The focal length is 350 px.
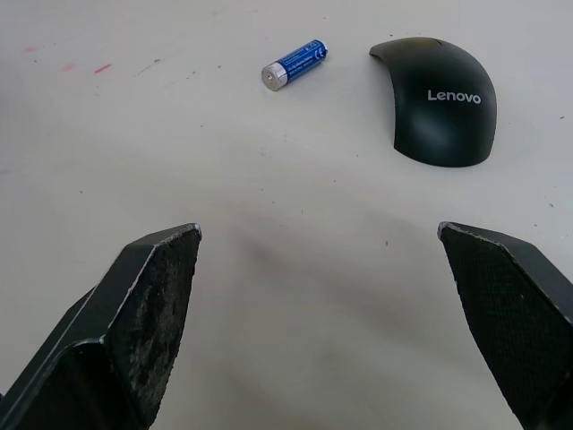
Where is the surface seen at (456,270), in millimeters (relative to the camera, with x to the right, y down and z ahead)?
(45, 15, 92)

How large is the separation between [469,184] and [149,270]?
0.149 m

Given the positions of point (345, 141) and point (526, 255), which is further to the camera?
point (345, 141)

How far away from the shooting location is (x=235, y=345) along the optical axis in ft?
0.347

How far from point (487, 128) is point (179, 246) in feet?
0.508

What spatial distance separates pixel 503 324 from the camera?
7.1 cm

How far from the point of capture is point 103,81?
0.680 ft

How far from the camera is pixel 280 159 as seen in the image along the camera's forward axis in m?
0.169

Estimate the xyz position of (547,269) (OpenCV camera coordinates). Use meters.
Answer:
(0.051, 0.011, 0.067)

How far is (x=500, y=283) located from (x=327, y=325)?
0.059 metres

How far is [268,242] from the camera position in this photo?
5.46 inches

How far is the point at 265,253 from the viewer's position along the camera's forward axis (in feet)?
0.442

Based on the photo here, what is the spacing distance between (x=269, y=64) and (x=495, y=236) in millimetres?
167

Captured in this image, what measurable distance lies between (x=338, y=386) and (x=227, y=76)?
18.0 cm

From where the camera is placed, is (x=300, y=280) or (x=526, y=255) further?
(x=300, y=280)

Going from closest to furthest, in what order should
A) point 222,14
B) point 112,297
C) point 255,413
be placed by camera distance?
point 112,297 < point 255,413 < point 222,14

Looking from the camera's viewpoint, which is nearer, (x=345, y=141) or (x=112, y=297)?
(x=112, y=297)

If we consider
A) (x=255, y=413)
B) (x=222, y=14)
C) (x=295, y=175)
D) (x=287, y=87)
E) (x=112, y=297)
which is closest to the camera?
(x=112, y=297)

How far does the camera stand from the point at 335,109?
19.5cm

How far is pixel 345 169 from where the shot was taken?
0.166m

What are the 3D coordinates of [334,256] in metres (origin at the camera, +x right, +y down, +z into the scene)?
(0.019, 0.017, 0.135)

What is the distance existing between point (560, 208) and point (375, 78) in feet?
0.401

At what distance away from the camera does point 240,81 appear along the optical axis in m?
0.209
